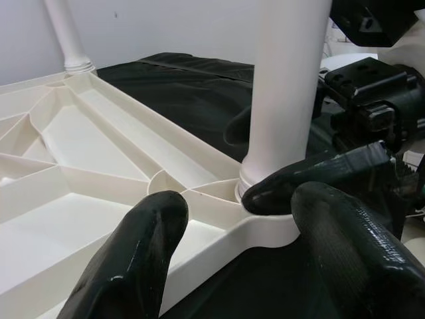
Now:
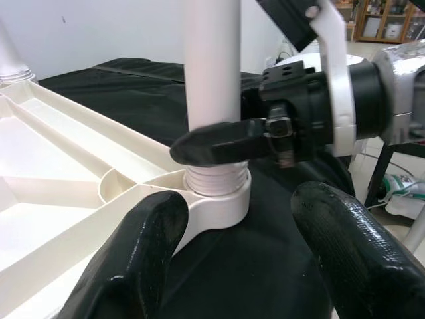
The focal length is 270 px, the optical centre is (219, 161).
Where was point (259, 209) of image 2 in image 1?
hidden
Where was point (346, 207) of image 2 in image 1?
on the gripper
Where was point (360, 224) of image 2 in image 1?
on the gripper
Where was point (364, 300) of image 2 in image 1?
on the gripper
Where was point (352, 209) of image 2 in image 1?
on the gripper
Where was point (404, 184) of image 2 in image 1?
out of view
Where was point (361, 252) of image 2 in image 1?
on the gripper
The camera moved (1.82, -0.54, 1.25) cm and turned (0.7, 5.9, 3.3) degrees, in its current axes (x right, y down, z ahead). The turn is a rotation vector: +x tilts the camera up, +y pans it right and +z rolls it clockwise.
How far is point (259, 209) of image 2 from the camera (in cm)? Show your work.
Same point in image 1: hidden, so can't triangulate
Depth by eye ≈ 22.8 cm
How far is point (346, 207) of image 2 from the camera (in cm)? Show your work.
Same point in image 1: it moves with the camera, so can't triangulate
Depth by eye ≈ 7.4 cm
